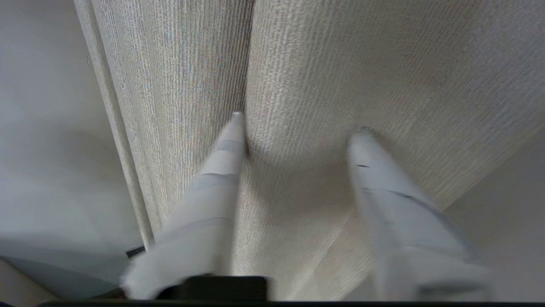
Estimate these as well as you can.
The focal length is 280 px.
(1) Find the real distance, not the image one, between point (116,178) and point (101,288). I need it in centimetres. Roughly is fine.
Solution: ~64 cm
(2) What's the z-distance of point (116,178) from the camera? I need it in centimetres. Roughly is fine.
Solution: ~63 cm
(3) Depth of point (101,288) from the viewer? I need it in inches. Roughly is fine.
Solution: ~40 in
